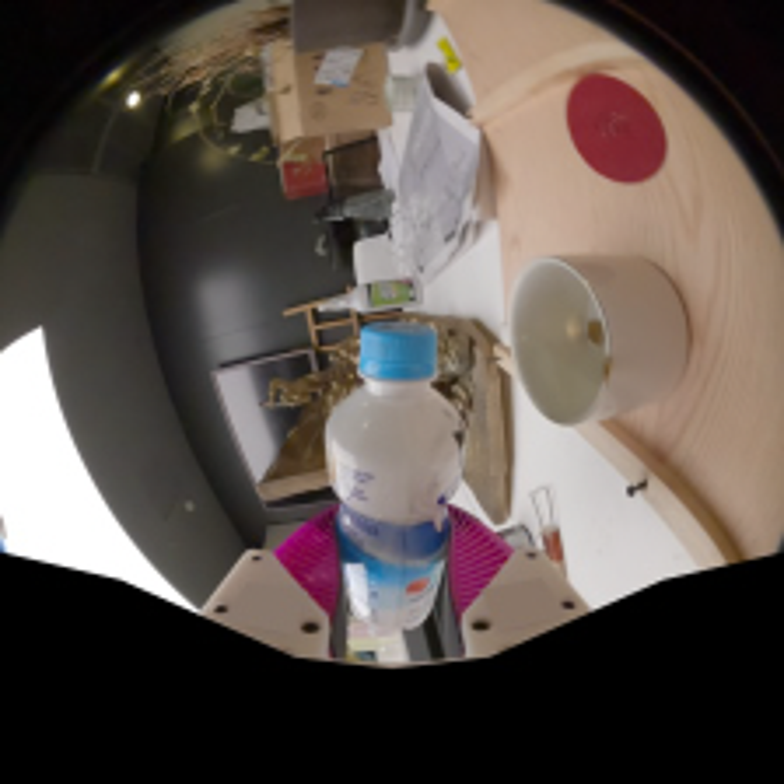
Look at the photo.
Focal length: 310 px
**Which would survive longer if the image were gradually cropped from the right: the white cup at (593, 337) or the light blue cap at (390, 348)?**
The light blue cap

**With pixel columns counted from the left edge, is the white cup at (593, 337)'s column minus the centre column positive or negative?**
Positive

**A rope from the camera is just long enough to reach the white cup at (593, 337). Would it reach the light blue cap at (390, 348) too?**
Yes

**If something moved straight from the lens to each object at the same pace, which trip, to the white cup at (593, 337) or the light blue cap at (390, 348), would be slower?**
The white cup

